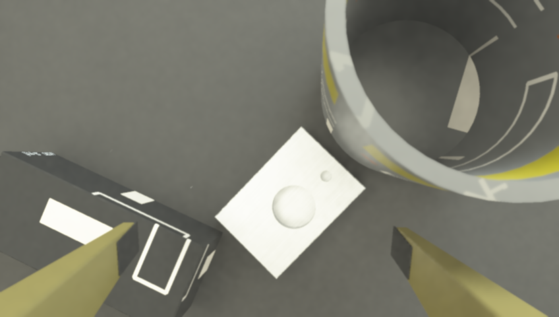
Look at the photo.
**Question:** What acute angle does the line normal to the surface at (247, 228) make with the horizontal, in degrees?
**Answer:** 90 deg

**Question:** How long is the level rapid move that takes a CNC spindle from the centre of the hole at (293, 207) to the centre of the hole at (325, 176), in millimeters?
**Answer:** 23 mm

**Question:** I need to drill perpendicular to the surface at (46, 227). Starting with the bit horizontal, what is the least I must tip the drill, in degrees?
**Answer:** 90 deg

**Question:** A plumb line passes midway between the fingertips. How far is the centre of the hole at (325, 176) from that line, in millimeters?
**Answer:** 36 mm

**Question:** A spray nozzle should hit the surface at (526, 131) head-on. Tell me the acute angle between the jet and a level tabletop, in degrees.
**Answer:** 1 deg

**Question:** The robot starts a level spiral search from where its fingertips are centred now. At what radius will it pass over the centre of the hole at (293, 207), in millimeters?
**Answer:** 13 mm

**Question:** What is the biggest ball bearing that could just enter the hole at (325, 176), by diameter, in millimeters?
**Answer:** 6 mm

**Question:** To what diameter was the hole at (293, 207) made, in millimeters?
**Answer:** 23 mm

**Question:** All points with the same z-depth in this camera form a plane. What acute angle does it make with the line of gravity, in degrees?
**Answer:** 85 deg

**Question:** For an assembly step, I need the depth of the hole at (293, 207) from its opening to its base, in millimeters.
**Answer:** 7 mm

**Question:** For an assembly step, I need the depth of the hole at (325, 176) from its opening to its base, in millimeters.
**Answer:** 3 mm

